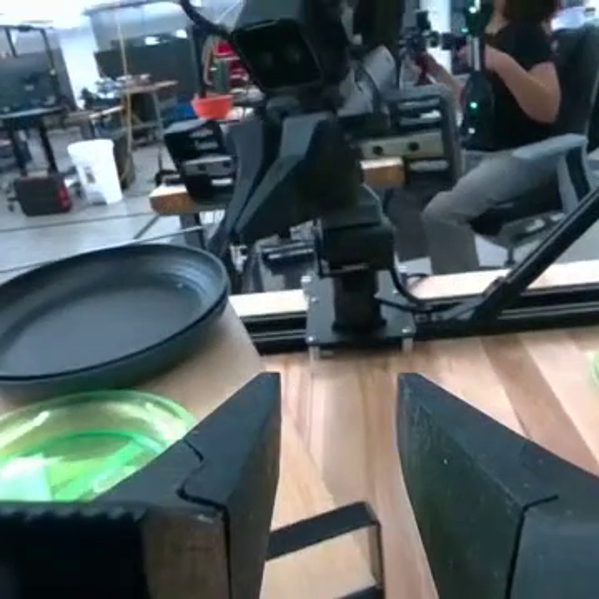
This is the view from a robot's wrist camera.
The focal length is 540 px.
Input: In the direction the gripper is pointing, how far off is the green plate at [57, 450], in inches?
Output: 5.8
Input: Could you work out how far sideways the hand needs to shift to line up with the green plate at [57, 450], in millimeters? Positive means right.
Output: -140
